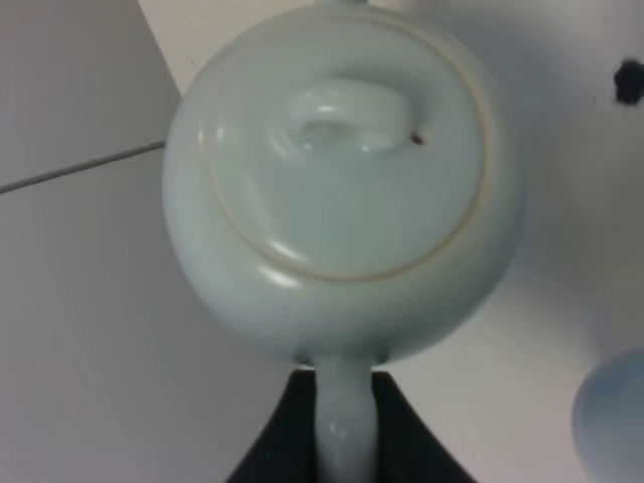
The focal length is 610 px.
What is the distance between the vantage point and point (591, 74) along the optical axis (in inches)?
6.97

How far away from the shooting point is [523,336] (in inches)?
8.94

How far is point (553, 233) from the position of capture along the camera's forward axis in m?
0.203

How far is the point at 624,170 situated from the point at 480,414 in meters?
0.123

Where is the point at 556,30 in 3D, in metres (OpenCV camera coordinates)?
(0.068, -0.061, 0.180)

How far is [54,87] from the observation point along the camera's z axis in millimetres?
451

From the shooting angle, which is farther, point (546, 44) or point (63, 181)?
point (63, 181)

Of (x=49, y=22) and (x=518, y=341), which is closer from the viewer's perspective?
(x=518, y=341)

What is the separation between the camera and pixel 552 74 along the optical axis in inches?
7.27

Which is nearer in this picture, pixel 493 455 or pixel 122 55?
pixel 493 455

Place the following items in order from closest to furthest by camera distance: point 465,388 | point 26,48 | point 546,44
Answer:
point 546,44 → point 465,388 → point 26,48

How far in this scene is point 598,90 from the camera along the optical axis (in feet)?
0.581

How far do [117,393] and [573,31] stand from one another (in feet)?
1.272

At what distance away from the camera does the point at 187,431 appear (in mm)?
458

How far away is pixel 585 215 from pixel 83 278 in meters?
0.364

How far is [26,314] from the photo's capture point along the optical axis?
1.399 feet

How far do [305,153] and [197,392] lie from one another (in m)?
0.390

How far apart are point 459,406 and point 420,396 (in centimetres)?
2.2

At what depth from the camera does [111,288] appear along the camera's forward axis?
45.4 cm

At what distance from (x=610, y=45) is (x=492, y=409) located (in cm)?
14.7

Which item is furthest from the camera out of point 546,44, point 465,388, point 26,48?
point 26,48

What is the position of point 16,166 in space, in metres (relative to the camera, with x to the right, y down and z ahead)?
(-0.217, -0.052, 0.439)

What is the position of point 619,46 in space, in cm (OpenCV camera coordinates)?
(8.1, -5.3, 16.9)
